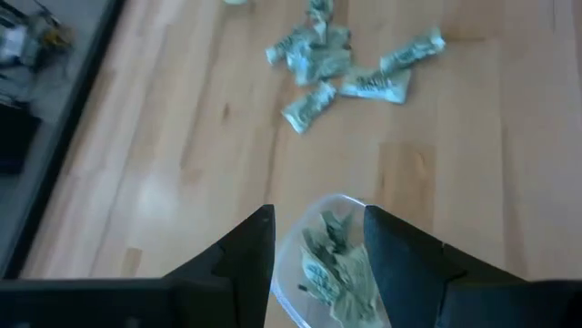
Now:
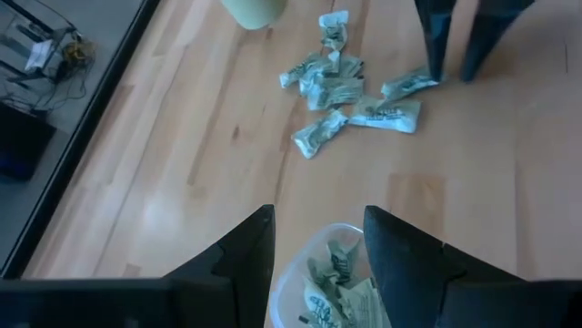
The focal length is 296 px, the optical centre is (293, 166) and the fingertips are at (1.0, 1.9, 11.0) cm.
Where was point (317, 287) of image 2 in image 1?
[314, 256]
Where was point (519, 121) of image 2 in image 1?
[506, 85]
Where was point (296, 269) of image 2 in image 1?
[293, 240]
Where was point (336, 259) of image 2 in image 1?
[331, 229]
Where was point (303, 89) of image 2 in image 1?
[291, 63]
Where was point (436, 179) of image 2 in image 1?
[428, 147]
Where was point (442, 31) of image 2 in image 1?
out of view
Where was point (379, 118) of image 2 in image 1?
[370, 88]
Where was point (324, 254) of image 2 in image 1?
[319, 225]
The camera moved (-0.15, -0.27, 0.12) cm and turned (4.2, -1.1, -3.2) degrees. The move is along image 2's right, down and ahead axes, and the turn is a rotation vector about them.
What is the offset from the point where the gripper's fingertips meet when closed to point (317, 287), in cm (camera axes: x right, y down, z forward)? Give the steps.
Match in image 1: (314, 256)
Lens distortion: small
With the camera's turn undone = (314, 256) rotated by (-4.2, 1.1, 3.2) degrees = (315, 282)
Shift in y = 282 - 287 = -5 px, too small to triangulate
Depth by eye: about 18.9 cm
Right of the camera = (x - centre x) * depth / focal length = (317 - 293) * 18.9 / 296 = 1.5 cm
Down from the camera = (y - centre y) * depth / focal length = (287 - 166) * 18.9 / 296 = 7.7 cm
Offset = (right, down, depth) - fingertips = (1.5, 7.7, 18.9) - (1.0, 1.9, 11.0) = (0.5, 5.8, 7.9) cm
Would closing now pinch that exact spot? no
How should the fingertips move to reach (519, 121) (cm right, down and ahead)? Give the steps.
Match in image 1: (506, 85)
Lens distortion: small
With the camera's turn undone = (506, 85) rotated by (-4.2, 1.1, 3.2) degrees = (515, 119)
Shift in x = 515 - 519 = -4 px, too small to triangulate
Depth by eye: about 22.1 cm
Right of the camera: about 17.1 cm
Down from the camera: about -3.4 cm
Offset = (right, down, depth) - fingertips = (17.1, -3.4, 22.1) - (1.0, 1.9, 11.0) = (16.1, -5.3, 11.1) cm
Would closing now pinch that exact spot? no
